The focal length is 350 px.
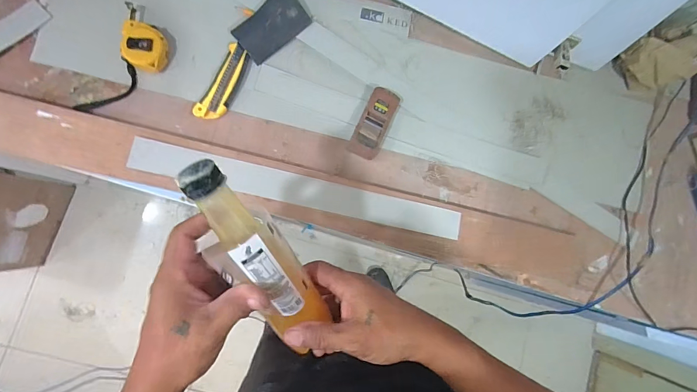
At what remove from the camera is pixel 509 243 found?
1.928ft

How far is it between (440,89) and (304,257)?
940mm

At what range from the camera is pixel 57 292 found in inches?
48.49

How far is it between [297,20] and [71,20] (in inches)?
13.19

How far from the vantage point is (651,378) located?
122.5 cm

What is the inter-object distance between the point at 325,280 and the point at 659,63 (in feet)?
2.263

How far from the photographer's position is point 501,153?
24.57 inches

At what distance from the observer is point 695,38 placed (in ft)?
1.930

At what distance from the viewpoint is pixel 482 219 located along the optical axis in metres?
0.577

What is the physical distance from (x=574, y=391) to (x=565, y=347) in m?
0.172

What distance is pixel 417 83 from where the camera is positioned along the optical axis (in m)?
0.609

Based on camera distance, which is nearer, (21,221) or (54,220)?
(21,221)

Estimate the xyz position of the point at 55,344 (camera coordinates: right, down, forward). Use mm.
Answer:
(-1010, 513, 1222)

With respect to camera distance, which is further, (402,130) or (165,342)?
(402,130)

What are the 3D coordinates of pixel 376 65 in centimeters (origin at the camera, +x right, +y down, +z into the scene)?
(4.8, -21.9, 59.4)

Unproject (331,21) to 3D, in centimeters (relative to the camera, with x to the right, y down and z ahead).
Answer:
(-2.9, -28.8, 58.6)

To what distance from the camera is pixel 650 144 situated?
65.6 centimetres

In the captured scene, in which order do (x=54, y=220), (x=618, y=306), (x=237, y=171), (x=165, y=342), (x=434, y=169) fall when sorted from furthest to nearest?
(x=54, y=220) > (x=618, y=306) > (x=434, y=169) > (x=237, y=171) > (x=165, y=342)

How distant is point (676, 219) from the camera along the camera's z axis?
66.3cm

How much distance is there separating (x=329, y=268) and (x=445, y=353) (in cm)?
12.9

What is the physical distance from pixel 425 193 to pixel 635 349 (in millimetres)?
1266

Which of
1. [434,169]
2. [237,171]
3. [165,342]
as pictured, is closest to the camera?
[165,342]

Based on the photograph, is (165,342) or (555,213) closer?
(165,342)
